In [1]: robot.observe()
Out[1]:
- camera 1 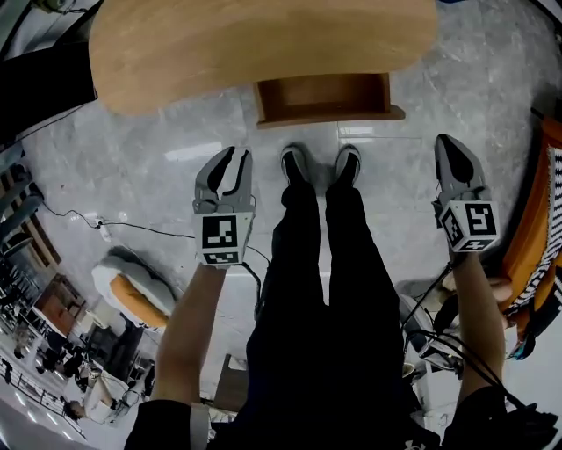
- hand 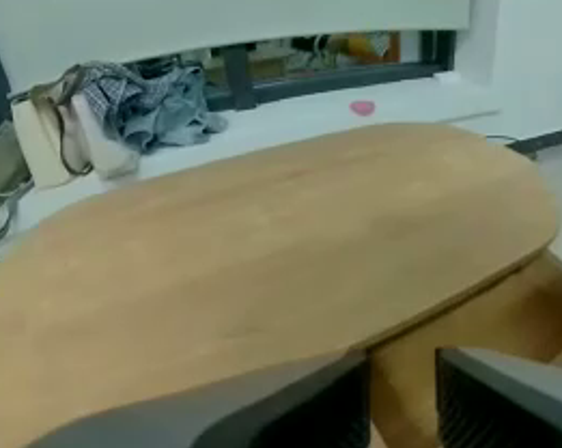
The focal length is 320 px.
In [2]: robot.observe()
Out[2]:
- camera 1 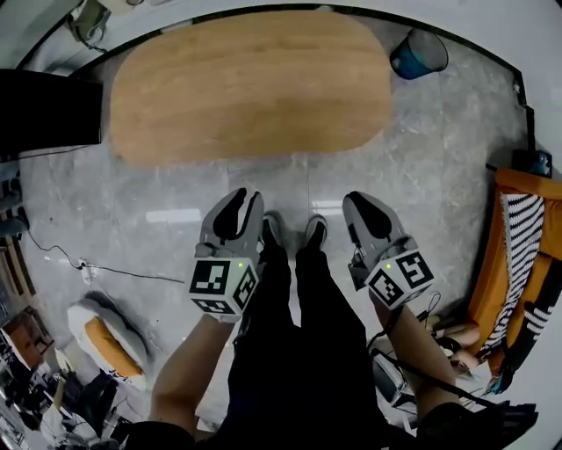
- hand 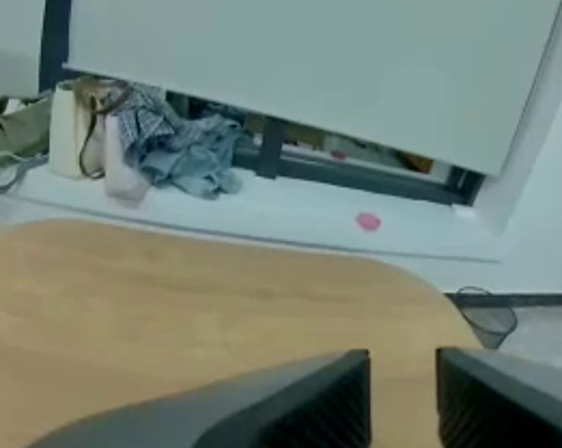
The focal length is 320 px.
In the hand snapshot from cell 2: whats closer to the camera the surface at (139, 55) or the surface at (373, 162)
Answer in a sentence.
The surface at (139, 55) sits closer.
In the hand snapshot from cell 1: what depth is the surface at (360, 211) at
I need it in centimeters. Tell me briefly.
Around 44.5 centimeters.
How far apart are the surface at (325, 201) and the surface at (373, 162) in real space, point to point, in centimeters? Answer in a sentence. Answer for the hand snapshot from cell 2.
It comes to 51.0 centimeters.
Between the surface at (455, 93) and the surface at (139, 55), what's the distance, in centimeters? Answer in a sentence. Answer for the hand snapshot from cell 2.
It's about 108.7 centimeters.
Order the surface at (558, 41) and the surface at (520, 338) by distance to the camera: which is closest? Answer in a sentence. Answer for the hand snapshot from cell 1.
I'd say the surface at (520, 338).
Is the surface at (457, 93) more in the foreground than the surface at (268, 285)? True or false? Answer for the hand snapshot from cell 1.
False
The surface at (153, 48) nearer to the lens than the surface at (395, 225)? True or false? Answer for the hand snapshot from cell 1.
False
